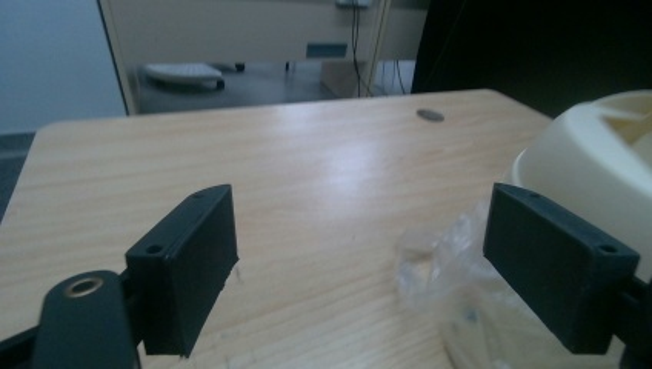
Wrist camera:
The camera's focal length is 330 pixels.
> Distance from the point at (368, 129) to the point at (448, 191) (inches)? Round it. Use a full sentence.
The real-world distance between the point at (448, 191) and the point at (368, 129) is approximately 6 in.
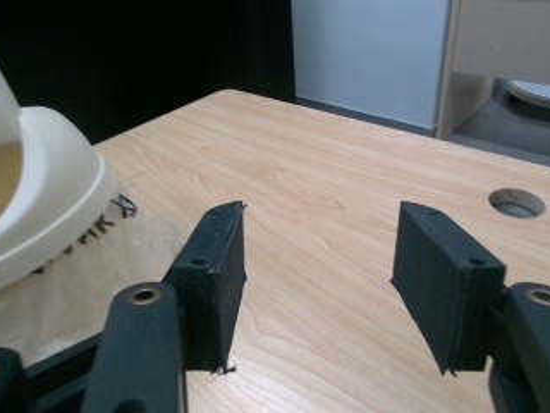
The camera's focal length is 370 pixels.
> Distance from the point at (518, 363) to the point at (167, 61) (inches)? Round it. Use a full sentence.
The real-world distance between the point at (167, 61) and the point at (518, 363) is approximately 61 in.
